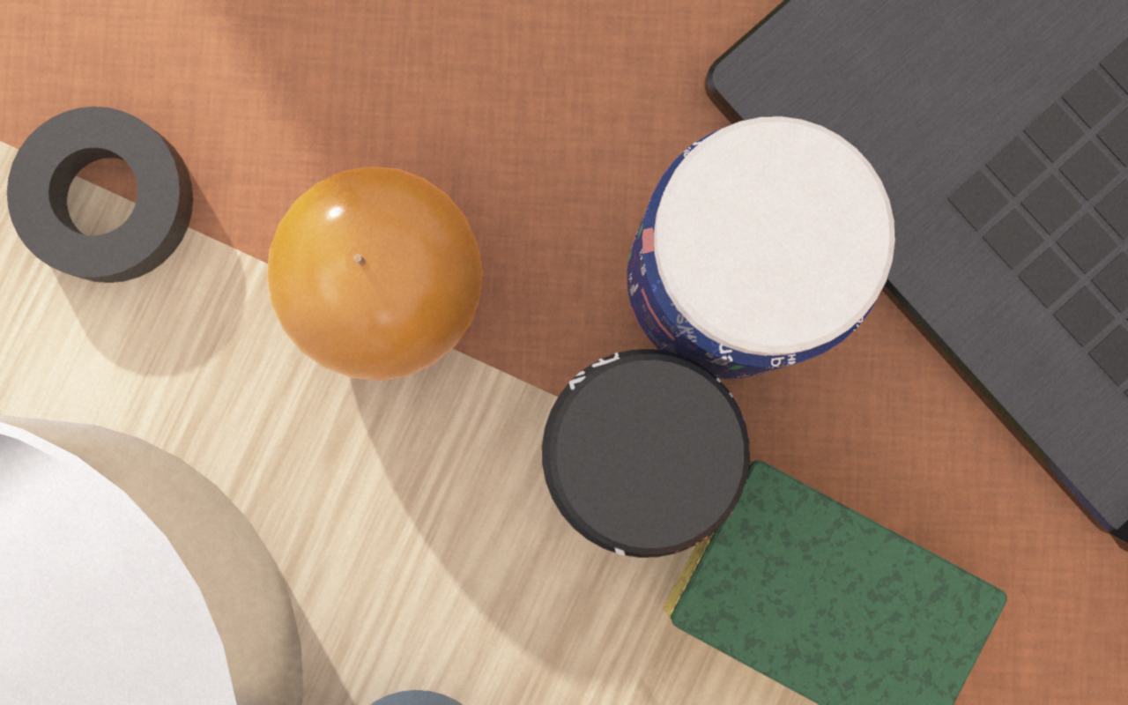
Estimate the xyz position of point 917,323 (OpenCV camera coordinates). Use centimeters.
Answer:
(13.0, -1.1, 50.4)

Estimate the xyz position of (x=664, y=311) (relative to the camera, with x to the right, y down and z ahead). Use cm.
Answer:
(3.0, -1.2, 41.4)

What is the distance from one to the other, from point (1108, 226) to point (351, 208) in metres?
0.274

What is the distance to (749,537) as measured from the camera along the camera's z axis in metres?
0.472

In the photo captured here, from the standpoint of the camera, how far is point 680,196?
1.301 feet

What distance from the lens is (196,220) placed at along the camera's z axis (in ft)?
1.684

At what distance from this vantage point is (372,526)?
0.506 m

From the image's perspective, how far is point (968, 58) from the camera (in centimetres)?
50.7

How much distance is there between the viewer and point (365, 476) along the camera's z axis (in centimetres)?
50.7

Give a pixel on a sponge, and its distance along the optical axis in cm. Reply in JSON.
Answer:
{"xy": [832, 600], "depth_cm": 47.1}

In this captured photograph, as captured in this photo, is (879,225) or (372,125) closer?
(879,225)

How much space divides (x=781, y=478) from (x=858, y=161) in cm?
12.5

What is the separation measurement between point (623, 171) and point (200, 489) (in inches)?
7.57

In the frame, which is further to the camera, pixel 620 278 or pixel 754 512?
pixel 620 278

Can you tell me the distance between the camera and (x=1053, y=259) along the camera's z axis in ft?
1.645

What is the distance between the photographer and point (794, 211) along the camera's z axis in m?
0.396

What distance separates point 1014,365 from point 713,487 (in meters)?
0.154

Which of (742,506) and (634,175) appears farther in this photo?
(634,175)
